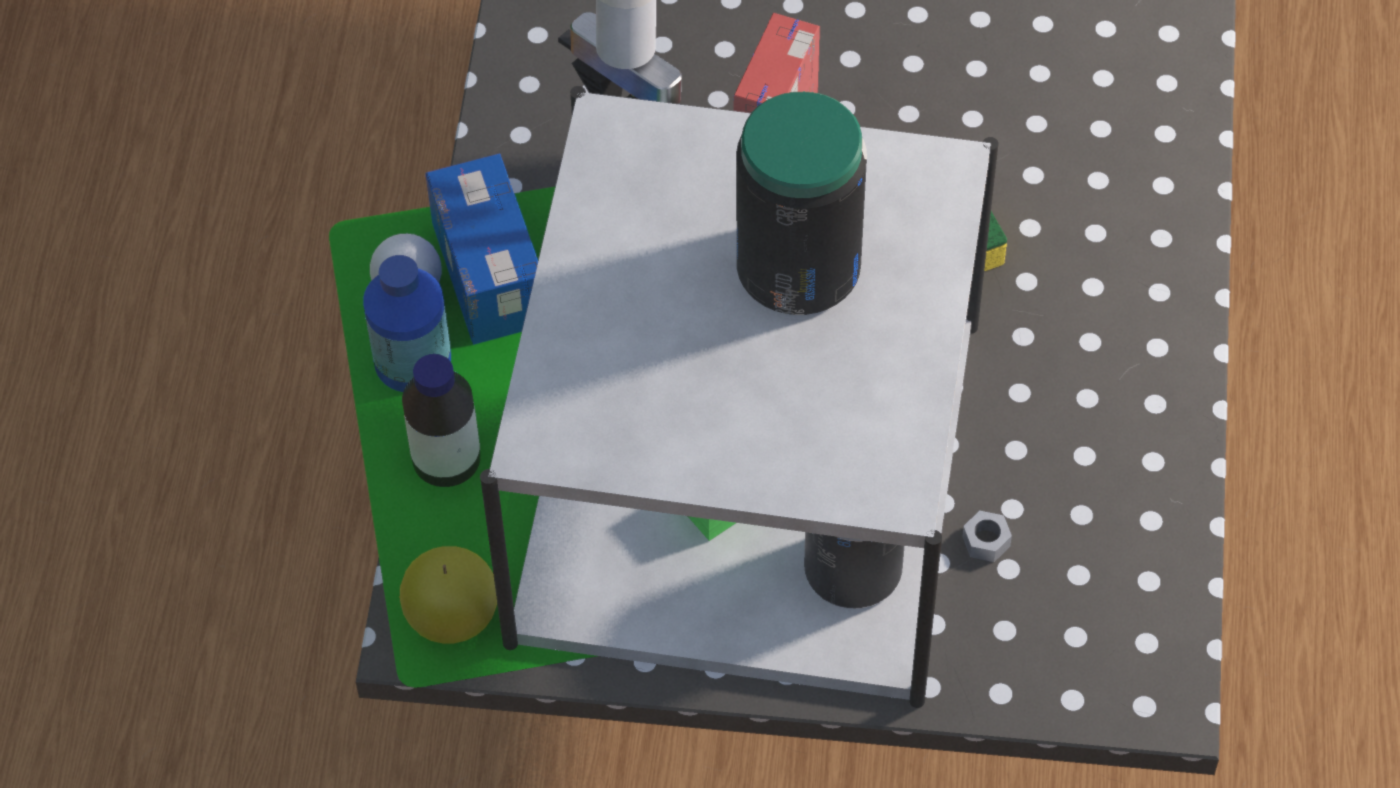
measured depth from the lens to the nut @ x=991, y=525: 2.43 metres
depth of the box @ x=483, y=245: 2.50 metres
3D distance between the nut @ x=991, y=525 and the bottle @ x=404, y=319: 0.47 metres
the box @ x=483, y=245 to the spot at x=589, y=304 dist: 0.26 metres
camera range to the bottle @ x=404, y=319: 2.44 metres
